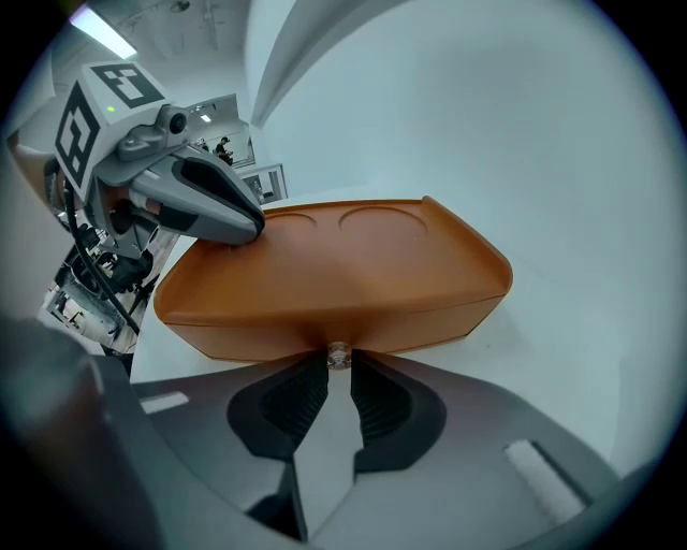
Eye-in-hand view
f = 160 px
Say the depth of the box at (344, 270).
About 10.8cm from the camera.

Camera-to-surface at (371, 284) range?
10.1cm or so.

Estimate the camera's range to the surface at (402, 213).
I'd estimate 14.9cm.

